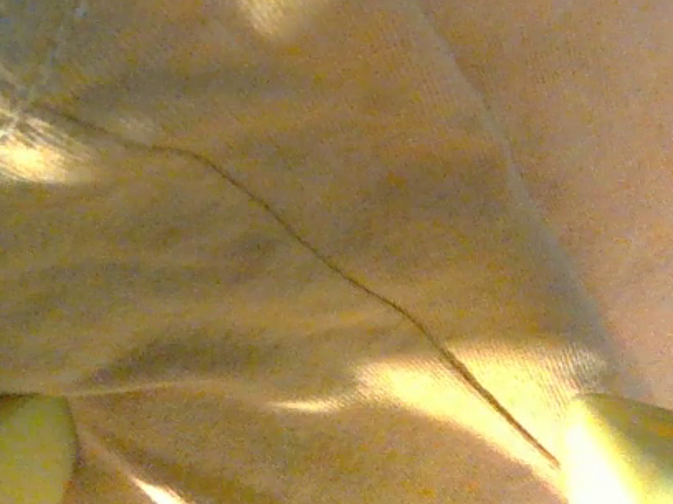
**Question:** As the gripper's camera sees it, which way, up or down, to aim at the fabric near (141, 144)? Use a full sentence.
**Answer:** In this camera frame, the fingers aim at the fabric near (141, 144) once they move up.

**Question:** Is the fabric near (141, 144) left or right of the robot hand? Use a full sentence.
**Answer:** For alignment with the fabric near (141, 144), the direction of travel is left.

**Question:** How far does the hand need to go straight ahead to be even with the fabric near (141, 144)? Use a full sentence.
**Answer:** For the fingertips to be even with the fabric near (141, 144), the arm must advance 0.9 cm.

